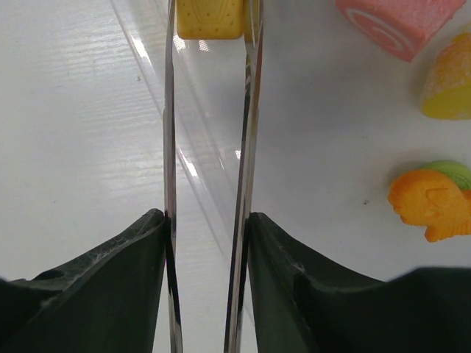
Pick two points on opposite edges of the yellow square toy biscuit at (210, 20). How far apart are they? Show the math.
True size ~ 3.8 cm
Endpoints: (176, 20), (246, 20)
Size in the image = 246 - 176 = 70 px
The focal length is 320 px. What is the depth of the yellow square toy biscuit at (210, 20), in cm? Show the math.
Depth = focal length * true size / size in the image = 320 * 3.8 / 70 = 17.4 cm
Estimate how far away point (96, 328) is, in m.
0.06
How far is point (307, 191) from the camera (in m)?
0.22
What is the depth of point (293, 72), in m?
0.19
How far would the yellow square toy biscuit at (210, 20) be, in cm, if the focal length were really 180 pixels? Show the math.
Depth = focal length * true size / size in the image = 180 * 3.8 / 70 = 9.8 cm
